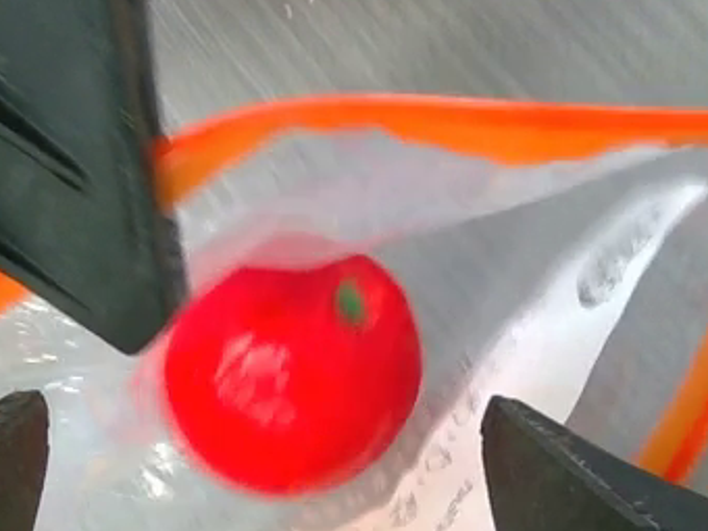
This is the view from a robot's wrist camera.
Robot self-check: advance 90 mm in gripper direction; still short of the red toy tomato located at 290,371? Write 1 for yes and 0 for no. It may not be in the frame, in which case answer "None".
0

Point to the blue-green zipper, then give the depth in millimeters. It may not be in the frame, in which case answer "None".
None

